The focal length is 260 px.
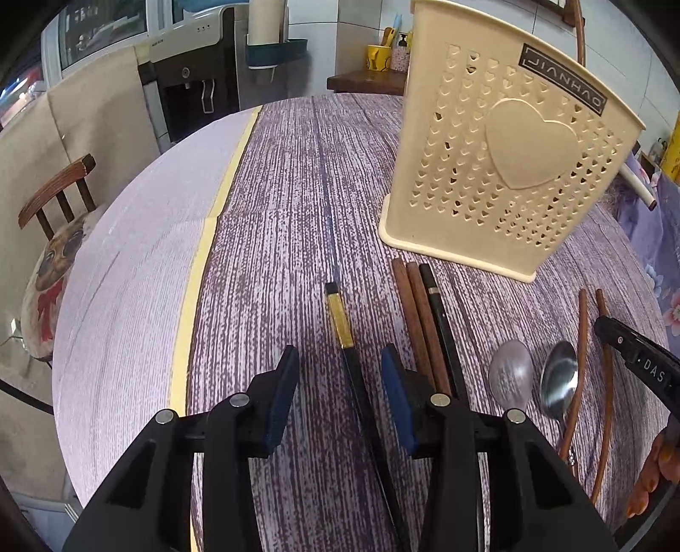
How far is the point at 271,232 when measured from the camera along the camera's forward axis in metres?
0.176

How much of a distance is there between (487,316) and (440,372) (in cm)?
5.5

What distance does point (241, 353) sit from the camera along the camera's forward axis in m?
0.126

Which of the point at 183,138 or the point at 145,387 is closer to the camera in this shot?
the point at 145,387

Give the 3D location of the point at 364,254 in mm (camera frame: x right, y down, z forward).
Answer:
(15, -20, 169)

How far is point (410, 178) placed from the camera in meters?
0.131

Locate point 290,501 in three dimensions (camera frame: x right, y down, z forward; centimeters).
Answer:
(-2.3, 9.8, 8.6)

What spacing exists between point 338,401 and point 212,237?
0.141m

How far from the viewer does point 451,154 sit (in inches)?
4.37

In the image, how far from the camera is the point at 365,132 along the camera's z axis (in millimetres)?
283

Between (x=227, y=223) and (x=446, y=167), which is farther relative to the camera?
(x=227, y=223)

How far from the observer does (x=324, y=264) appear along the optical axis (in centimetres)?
16.2

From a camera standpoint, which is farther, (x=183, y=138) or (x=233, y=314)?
(x=183, y=138)

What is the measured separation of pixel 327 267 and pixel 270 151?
0.171 metres

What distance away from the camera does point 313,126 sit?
11.24 inches

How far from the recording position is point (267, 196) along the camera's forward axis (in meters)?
0.200

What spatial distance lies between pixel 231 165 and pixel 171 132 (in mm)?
686

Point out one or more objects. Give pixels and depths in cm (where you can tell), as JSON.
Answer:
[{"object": "wooden chair", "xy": [55, 191]}, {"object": "table", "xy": [276, 191], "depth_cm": 20.4}, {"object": "gold-banded black chopstick", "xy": [340, 323], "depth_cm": 13.6}, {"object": "cream holder", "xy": [502, 170], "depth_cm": 10.6}]
